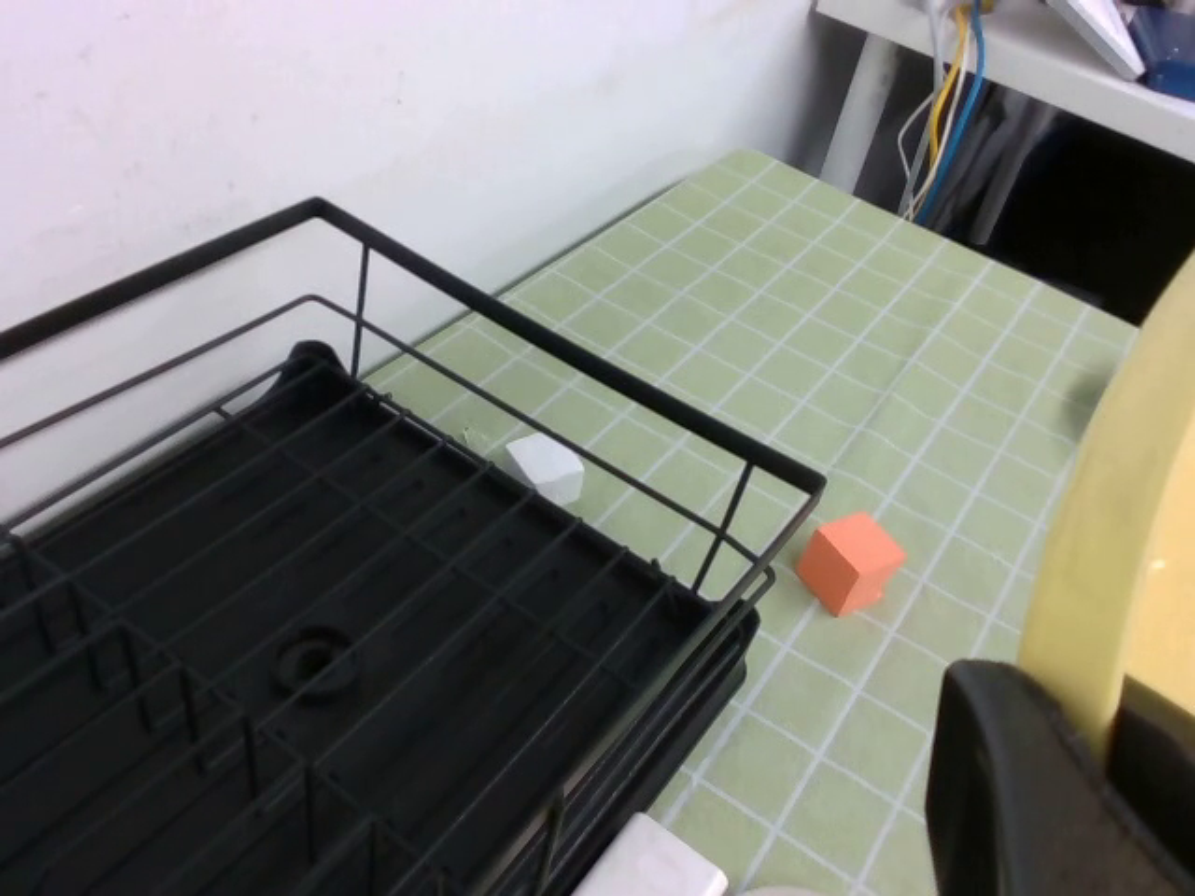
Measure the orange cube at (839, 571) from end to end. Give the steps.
Physical size ~ 5.1 cm
Opposite edges: (816, 595), (882, 529)
Size in the image = sqrt((882 - 816)**2 + (595 - 529)**2) = 93 px
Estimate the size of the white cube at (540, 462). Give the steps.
Physical size ~ 4.8 cm
Opposite edges: (508, 443), (581, 487)
Size in the image = sqrt((581 - 508)**2 + (487 - 443)**2) = 85 px
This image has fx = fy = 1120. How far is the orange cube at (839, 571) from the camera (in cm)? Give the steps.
Depth = focal length * physical size / size in the image = 1120 * 5.1 / 93 = 61.4 cm
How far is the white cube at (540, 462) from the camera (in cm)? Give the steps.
Depth = focal length * physical size / size in the image = 1120 * 4.8 / 85 = 63.2 cm
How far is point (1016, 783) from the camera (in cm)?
8.6
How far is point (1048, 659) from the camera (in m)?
0.104
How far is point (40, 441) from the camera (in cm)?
52.4
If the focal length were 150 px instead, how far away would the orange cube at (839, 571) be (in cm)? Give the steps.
Depth = focal length * physical size / size in the image = 150 * 5.1 / 93 = 8.2 cm
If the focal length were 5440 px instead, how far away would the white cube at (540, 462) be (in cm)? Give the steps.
Depth = focal length * physical size / size in the image = 5440 * 4.8 / 85 = 307.2 cm
